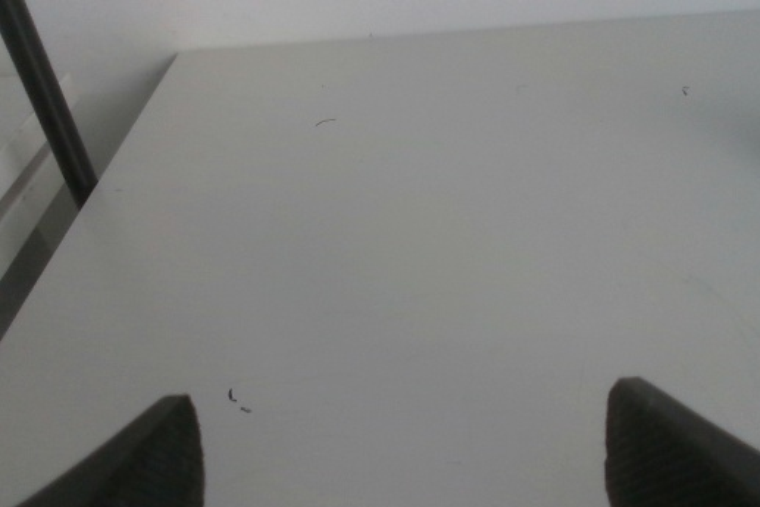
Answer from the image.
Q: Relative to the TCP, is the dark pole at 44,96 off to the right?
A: No.
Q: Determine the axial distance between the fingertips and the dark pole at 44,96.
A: 32.1 cm ahead.
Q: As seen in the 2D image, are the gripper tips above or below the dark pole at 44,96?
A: In the 2D image, the gripper tips are below the dark pole at 44,96.
